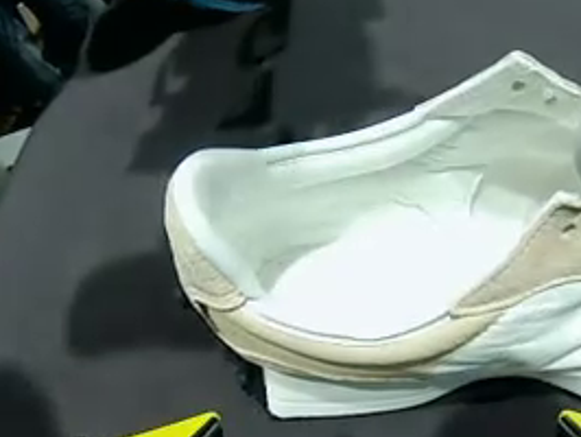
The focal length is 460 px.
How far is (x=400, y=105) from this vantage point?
29.3cm

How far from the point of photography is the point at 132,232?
290 mm

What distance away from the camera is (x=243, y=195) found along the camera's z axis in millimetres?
153

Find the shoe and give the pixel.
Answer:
(468,278)

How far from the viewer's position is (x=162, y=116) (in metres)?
0.348

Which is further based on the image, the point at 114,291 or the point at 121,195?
the point at 121,195

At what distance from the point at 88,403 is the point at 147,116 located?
0.714ft

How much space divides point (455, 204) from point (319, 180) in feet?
0.186

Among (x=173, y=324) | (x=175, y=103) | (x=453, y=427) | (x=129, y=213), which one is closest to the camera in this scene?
(x=453, y=427)

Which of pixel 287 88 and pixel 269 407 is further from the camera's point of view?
pixel 287 88

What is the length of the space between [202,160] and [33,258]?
0.794 feet

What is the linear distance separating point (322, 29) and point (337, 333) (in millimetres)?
300

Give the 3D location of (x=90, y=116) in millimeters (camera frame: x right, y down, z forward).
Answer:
(-180, -91, 379)

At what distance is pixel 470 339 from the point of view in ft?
0.410

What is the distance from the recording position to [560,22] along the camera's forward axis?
1.028 feet

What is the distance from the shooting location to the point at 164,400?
223 millimetres

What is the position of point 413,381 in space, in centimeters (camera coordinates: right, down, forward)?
(4.6, 6.2, 16.4)

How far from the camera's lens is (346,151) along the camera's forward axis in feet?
0.542
